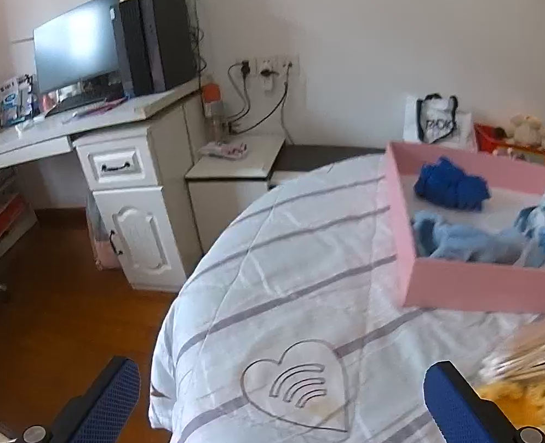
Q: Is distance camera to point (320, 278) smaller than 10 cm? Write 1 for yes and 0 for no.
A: 0
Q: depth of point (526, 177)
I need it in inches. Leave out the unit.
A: 13.1
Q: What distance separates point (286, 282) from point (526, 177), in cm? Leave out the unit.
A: 34.1
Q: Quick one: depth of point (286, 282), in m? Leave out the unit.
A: 0.230
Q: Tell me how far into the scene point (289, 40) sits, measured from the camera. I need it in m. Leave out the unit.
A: 1.129
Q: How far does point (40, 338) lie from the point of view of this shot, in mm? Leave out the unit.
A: 1023
